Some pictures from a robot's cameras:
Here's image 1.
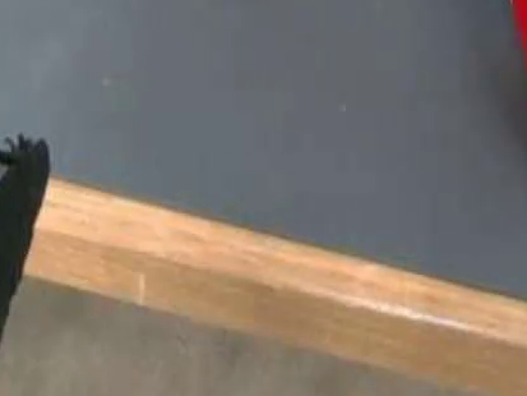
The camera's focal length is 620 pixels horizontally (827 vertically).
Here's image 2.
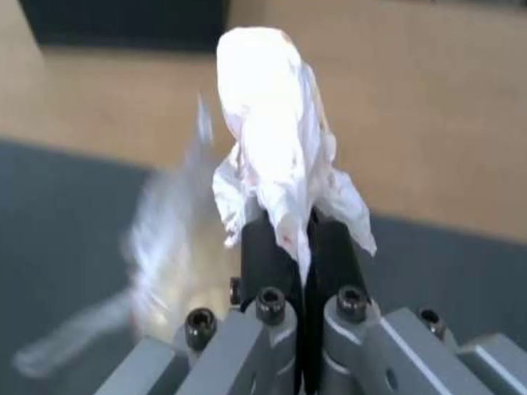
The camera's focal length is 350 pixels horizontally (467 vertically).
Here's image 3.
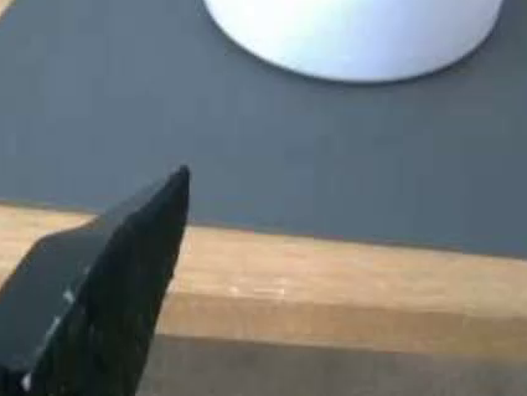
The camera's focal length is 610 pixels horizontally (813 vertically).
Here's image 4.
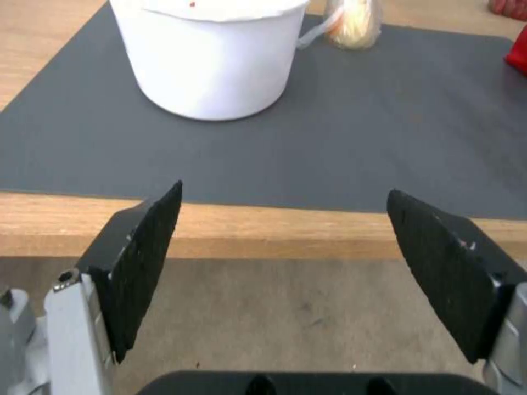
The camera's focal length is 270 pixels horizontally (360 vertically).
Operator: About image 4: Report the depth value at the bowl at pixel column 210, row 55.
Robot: 229 mm
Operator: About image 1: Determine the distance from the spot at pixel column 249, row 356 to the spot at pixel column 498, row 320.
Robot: 923 mm
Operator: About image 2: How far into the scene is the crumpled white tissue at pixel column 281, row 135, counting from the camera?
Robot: 119 mm
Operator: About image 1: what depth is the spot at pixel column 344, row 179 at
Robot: 238 mm
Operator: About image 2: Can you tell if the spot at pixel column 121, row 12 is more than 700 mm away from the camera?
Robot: no
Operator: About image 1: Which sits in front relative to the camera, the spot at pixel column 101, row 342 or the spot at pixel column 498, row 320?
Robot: the spot at pixel column 498, row 320
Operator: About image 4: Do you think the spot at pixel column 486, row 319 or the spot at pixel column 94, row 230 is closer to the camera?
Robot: the spot at pixel column 486, row 319
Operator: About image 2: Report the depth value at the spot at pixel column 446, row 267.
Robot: 280 mm
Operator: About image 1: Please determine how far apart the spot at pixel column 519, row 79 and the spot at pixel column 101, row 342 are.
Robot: 958 mm
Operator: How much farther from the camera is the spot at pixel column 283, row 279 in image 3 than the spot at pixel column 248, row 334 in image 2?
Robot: 164 mm
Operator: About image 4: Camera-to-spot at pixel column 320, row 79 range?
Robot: 360 mm
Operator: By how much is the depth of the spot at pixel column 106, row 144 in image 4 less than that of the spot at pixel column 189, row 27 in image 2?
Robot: 118 mm
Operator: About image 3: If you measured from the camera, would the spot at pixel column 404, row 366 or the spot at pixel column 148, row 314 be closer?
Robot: the spot at pixel column 148, row 314
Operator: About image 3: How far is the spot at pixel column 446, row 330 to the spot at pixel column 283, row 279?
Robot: 68 mm
